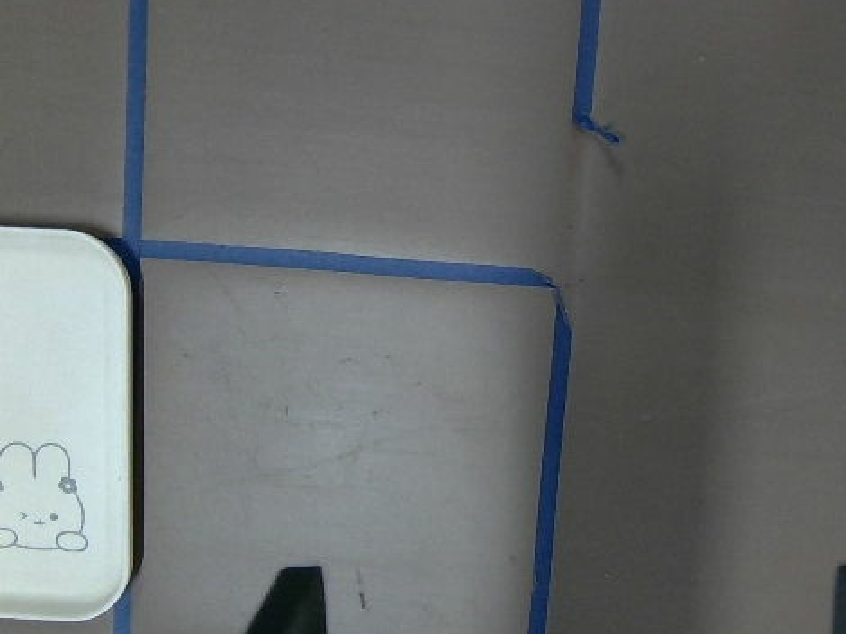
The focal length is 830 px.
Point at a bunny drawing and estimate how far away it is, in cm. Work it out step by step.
Location: (36, 496)
Opposite edges: (35, 548), (40, 448)
Size in pixels = √((40 − 35)² + (548 − 448)²) = 100 px
Real size ≈ 6.0 cm
Depth = focal length × real size ÷ size in pixels = 830 × 6.0 ÷ 100 = 49.8 cm
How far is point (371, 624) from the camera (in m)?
0.48
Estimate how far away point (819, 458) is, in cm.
47.2
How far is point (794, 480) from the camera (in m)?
0.47
